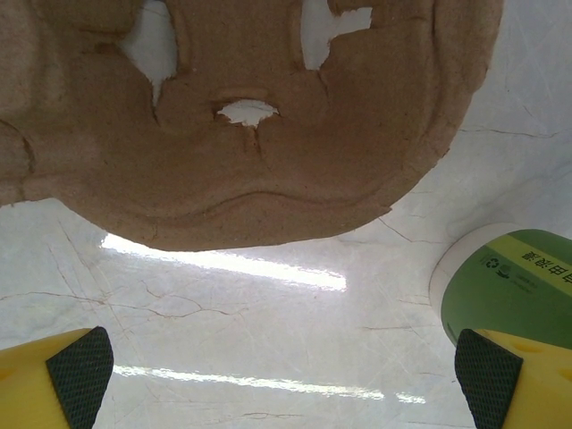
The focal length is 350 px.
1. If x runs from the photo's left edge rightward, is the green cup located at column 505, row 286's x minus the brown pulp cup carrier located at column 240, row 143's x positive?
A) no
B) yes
B) yes
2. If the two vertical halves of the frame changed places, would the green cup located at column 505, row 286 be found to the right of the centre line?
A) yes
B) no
B) no
